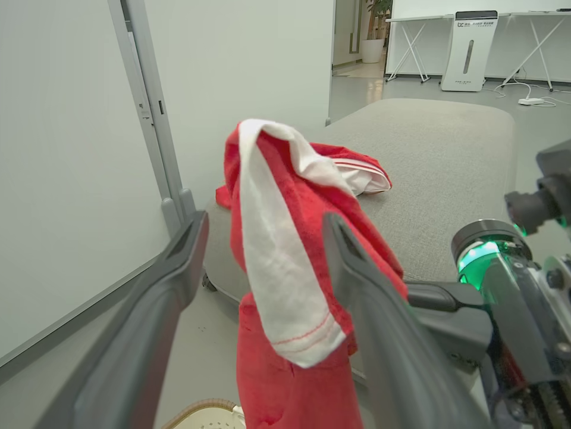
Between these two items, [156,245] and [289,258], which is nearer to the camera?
[289,258]

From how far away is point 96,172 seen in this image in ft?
2.031

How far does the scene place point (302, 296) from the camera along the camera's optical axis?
113 mm

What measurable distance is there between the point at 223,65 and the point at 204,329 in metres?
0.741

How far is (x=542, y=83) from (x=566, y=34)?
0.430m

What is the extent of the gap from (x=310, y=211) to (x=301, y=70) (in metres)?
1.215

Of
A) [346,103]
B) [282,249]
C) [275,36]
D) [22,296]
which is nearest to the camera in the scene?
[282,249]

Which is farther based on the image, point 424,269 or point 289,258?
point 424,269

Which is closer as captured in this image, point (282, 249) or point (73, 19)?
point (282, 249)

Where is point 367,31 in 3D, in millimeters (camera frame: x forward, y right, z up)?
(4470, 1266, 2811)

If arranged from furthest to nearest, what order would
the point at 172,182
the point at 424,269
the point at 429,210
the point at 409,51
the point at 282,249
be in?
the point at 409,51 → the point at 172,182 → the point at 429,210 → the point at 424,269 → the point at 282,249

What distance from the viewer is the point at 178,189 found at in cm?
83.0

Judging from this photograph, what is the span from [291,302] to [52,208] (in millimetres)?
669

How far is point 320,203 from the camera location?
12.2 centimetres

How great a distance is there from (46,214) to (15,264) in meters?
0.116

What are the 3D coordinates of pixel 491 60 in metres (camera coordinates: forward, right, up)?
(2.923, 2.013, 1.509)

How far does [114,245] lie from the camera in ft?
2.319

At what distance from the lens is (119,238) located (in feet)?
2.342

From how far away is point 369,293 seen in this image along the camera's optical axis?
0.073 meters

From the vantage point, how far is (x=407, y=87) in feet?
11.002

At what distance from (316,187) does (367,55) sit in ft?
17.487

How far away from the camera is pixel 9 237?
51.0 cm

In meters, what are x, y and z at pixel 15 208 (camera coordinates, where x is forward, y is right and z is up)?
(0.506, -0.526, 0.010)
